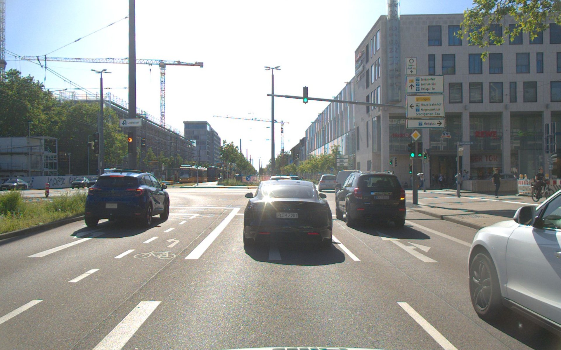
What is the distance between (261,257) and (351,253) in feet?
6.24

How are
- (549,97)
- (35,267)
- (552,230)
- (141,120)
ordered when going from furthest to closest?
1. (549,97)
2. (141,120)
3. (35,267)
4. (552,230)

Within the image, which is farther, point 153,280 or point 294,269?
point 294,269

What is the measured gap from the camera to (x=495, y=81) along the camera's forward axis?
6013 cm

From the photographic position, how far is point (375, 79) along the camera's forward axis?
64.2m

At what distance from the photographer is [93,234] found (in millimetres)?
12009

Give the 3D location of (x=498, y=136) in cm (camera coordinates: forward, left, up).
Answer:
(6009, -2720, 429)

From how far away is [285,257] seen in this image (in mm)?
9047

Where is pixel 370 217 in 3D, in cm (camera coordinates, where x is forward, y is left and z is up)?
(1410, -256, -128)

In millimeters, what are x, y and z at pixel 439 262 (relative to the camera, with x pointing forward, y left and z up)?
(8673, -2841, -1595)

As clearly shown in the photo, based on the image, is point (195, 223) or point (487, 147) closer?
point (195, 223)

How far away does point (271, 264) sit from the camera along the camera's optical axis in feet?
27.2

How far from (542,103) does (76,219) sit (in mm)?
60548

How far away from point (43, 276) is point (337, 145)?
71.1 meters

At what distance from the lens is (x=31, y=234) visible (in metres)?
11.7

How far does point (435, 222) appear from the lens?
16355mm

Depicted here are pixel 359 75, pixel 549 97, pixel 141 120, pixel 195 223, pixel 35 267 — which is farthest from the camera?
pixel 359 75

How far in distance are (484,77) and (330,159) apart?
26.9 m

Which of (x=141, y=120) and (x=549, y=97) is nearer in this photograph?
(x=141, y=120)

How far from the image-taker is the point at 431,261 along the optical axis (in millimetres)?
8797

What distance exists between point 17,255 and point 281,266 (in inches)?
200

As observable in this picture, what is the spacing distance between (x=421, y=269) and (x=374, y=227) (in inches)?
250

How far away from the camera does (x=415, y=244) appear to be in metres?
11.0
